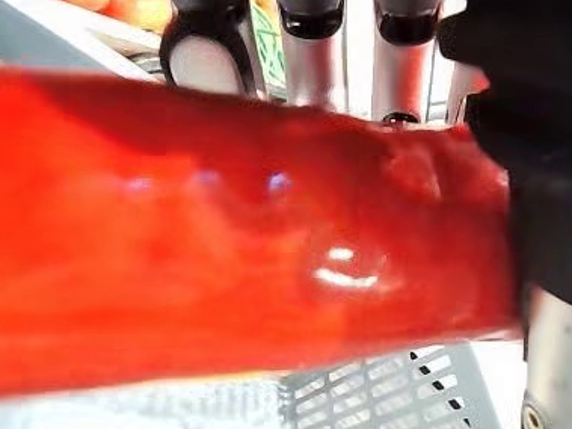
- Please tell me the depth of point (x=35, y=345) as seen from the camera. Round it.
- Approx. 8 centimetres
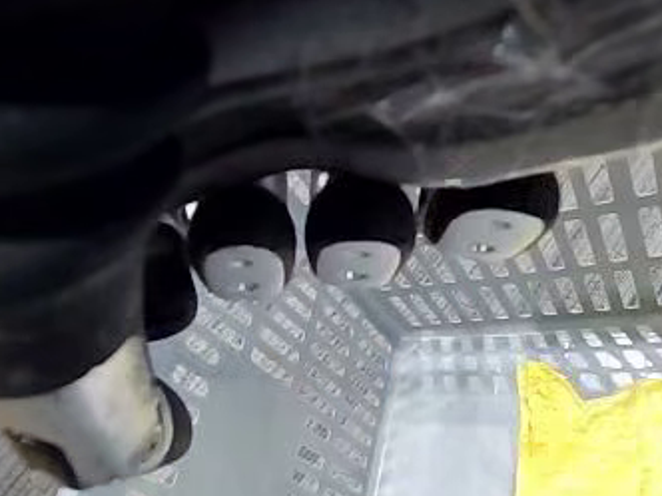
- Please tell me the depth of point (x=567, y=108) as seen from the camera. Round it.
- Approx. 7 centimetres
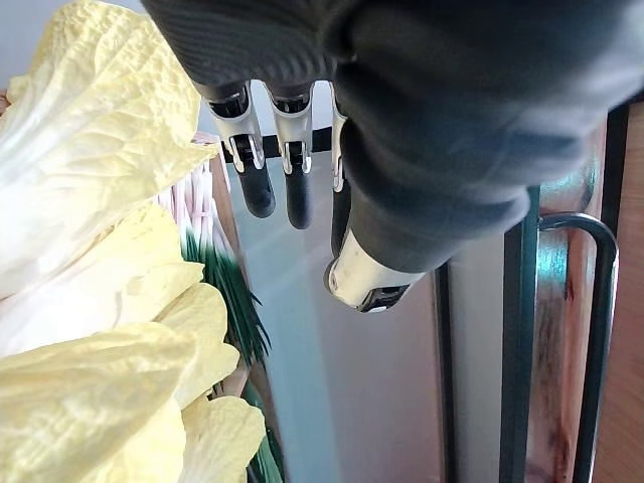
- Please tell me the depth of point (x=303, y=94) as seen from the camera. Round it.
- Approx. 13 centimetres
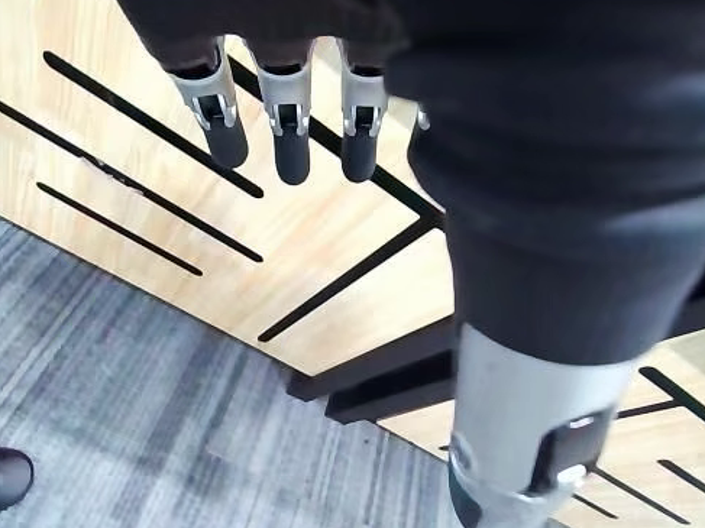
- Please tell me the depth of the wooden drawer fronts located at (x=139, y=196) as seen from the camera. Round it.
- Approx. 58 centimetres
